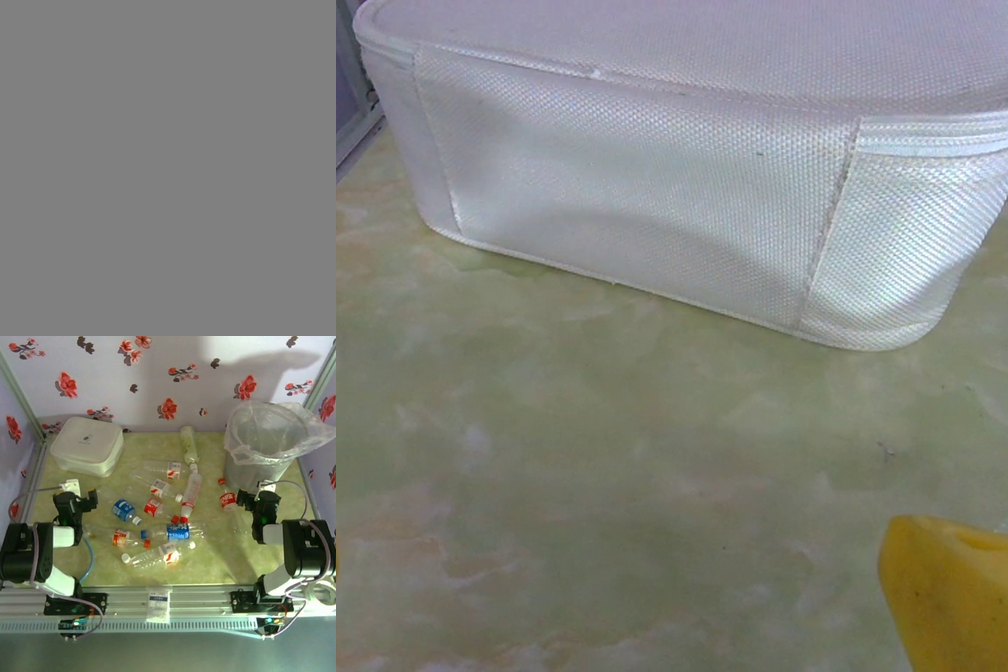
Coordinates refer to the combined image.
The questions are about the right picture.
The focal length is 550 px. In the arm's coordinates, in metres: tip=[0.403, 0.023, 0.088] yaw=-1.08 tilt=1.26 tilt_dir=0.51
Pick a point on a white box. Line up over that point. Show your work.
White box: at (712, 183)
Going straight down, the gripper lands at: (618, 630)
Error right in the image ≈ 0.032 m
Error up in the image ≈ 0.113 m
Image right, in the arm's axes = (cos(yaw), sin(yaw)) = (cos(-1.08), sin(-1.08)) = (0.471, -0.882)
Image up, in the arm's axes = (-sin(yaw), cos(yaw)) = (0.882, 0.471)
Move = error right · image right + error up · image up = 0.032 · (0.471, -0.882) + 0.113 · (0.882, 0.471) = (0.115, 0.025) m
Goal = tip + move = (0.403, 0.023) + (0.115, 0.025) = (0.518, 0.048) m
Distance to move = √(0.115² + 0.025²) = 0.118 m
Lined up before the move (within 0.02 m)? 0.118 ≥ 0.02, so no
